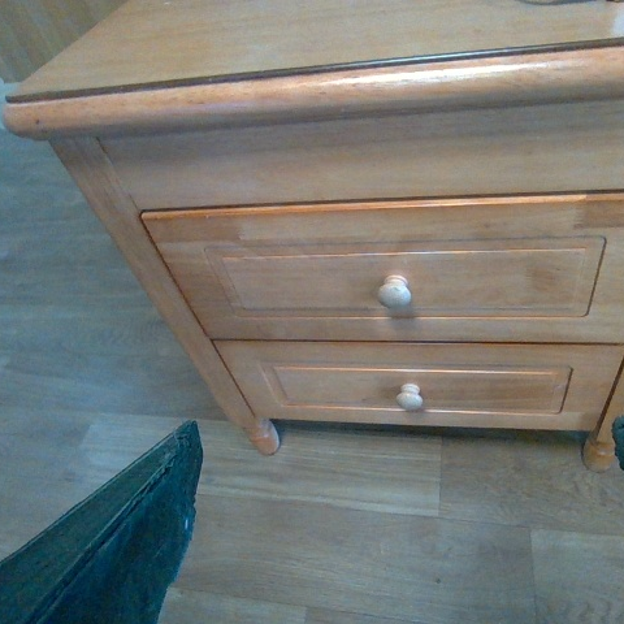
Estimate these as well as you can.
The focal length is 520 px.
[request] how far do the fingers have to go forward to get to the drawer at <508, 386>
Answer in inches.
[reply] About 12.4 inches.
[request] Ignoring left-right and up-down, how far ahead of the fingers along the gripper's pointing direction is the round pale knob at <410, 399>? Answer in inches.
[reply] About 12.6 inches.
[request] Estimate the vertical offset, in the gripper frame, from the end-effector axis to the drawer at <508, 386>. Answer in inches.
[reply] Down by 9.1 inches.
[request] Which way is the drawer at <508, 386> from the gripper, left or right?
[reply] Right.
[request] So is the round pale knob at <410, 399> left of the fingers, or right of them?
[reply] Right.
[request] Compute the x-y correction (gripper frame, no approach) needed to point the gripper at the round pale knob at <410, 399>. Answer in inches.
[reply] Right by 1.5 inches, down by 9.8 inches.
